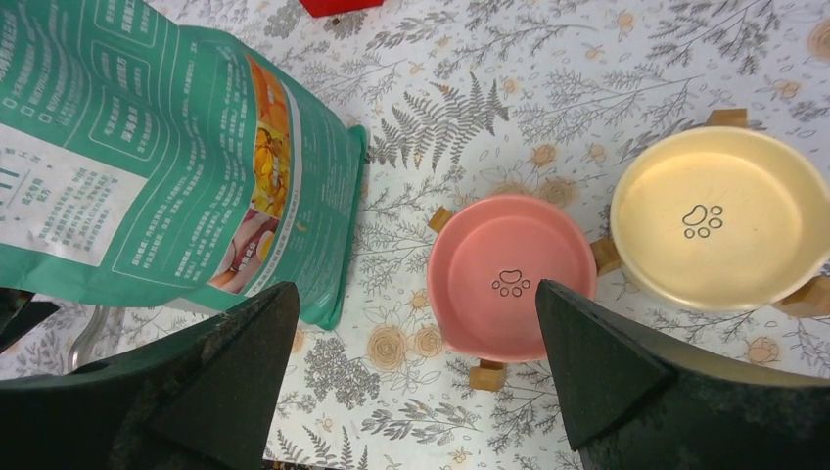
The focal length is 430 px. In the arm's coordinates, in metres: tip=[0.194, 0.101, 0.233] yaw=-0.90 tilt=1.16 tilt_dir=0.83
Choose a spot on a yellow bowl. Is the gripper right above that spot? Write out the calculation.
Yellow bowl: pixel (721, 201)
Spot straight below the gripper: (510, 324)
Error right in the image ≈ 0.158 m
Error up in the image ≈ 0.083 m
Image right, in the arm's axes = (cos(yaw), sin(yaw)) = (cos(-0.90), sin(-0.90)) = (0.622, -0.783)
Image up, in the arm's axes = (-sin(yaw), cos(yaw)) = (0.783, 0.622)
Move = error right × image right + error up × image up = 0.158 × (0.622, -0.783) + 0.083 × (0.783, 0.622) = (0.163, -0.072) m
Goal = tip + move = (0.194, 0.101) + (0.163, -0.072) = (0.357, 0.029) m
Length of the move = √(0.163² + (-0.072)²) = 0.178 m
Lined up (within 0.02 m)? 0.178 ≥ 0.02, so no
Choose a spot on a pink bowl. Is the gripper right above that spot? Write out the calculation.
Pink bowl: pixel (511, 242)
Spot straight below the gripper: (510, 324)
Error right in the image ≈ 0.005 m
Error up in the image ≈ 0.066 m
Image right, in the arm's axes = (cos(yaw), sin(yaw)) = (cos(-0.90), sin(-0.90)) = (0.622, -0.783)
Image up, in the arm's axes = (-sin(yaw), cos(yaw)) = (0.783, 0.622)
Move = error right × image right + error up × image up = 0.005 × (0.622, -0.783) + 0.066 × (0.783, 0.622) = (0.055, 0.037) m
Goal = tip + move = (0.194, 0.101) + (0.055, 0.037) = (0.249, 0.138) m
Length of the move = √(0.055² + 0.037²) = 0.066 m
Lined up (within 0.02 m)? 0.066 ≥ 0.02, so no
